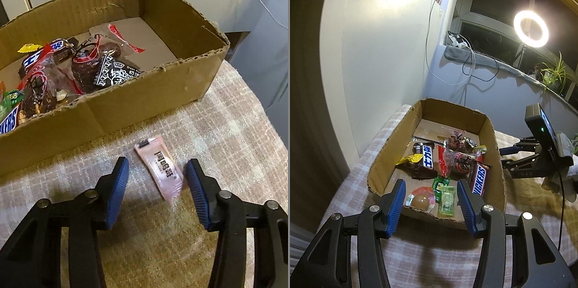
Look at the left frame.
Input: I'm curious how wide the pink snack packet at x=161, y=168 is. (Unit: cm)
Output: I'd put it at 2.0 cm.
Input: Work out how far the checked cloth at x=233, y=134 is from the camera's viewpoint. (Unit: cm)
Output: Roughly 13.9 cm.
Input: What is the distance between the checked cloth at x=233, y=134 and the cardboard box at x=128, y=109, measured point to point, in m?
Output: Just about 0.096 m.
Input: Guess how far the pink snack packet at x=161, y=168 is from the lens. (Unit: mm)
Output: It's 120 mm away.
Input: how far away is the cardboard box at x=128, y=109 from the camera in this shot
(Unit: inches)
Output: Close to 4.1 in.
